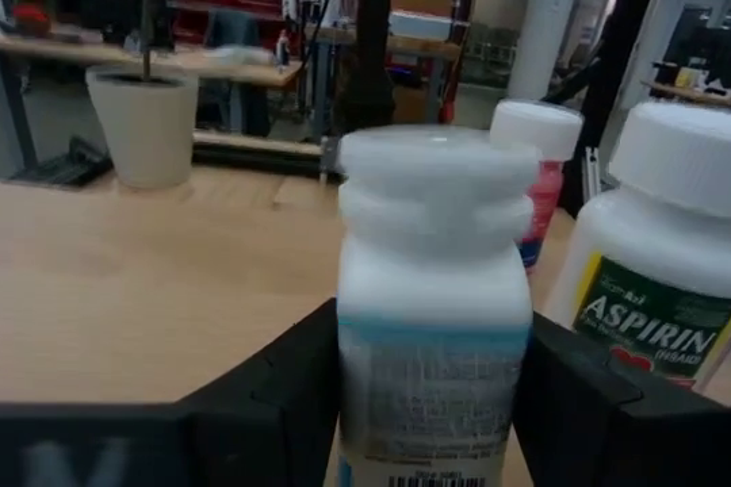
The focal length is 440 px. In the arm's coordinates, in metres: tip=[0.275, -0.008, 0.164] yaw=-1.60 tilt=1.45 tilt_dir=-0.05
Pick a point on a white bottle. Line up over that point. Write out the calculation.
White bottle: at (432, 311)
Where the gripper would land: (425, 323)
Error right in the image: about -0.005 m
Error up in the image: about -0.027 m (as if seen from straight overhead; perspective puts the point's pixel above the landing spot)
Image right, in the arm's axes = (cos(yaw), sin(yaw)) = (cos(-1.60), sin(-1.60)) = (-0.029, -1.000)
Image up, in the arm's axes = (-sin(yaw), cos(yaw)) = (1.000, -0.029)
Move = error right * image right + error up * image up = -0.005 * (-0.029, -1.000) + (-0.027) * (1.000, -0.029) = (-0.027, 0.006) m
Goal = tip + move = (0.275, -0.008) + (-0.027, 0.006) = (0.248, -0.002) m
Length of the move = sqrt((-0.027)^2 + 0.006^2) = 0.028 m
Lined up already (within 0.02 m)? 0.028 >= 0.02, so no
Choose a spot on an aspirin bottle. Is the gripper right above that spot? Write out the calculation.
Aspirin bottle: at (681, 264)
Where the gripper would land: (425, 323)
Error right in the image: about 0.059 m
Error up in the image: about 0.003 m
Image right, in the arm's axes = (cos(yaw), sin(yaw)) = (cos(-1.60), sin(-1.60)) = (-0.029, -1.000)
Image up, in the arm's axes = (-sin(yaw), cos(yaw)) = (1.000, -0.029)
Move = error right * image right + error up * image up = 0.059 * (-0.029, -1.000) + 0.003 * (1.000, -0.029) = (0.001, -0.059) m
Goal = tip + move = (0.275, -0.008) + (0.001, -0.059) = (0.276, -0.067) m
Length of the move = sqrt(0.001^2 + (-0.059)^2) = 0.059 m
Lined up (within 0.02 m)? 0.059 >= 0.02, so no
